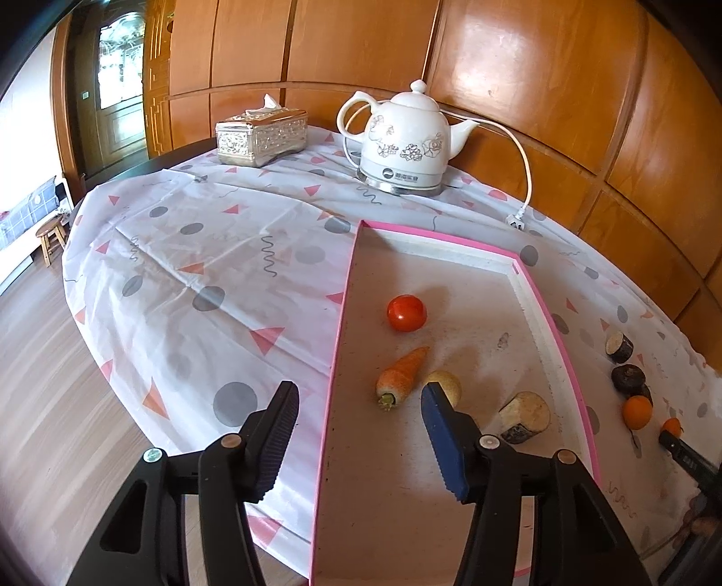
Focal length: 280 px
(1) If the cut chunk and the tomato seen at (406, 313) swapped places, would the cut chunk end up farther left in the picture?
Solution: yes
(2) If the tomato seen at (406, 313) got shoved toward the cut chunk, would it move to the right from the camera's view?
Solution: yes
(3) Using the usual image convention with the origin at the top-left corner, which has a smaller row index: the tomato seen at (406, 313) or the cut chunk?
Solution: the tomato
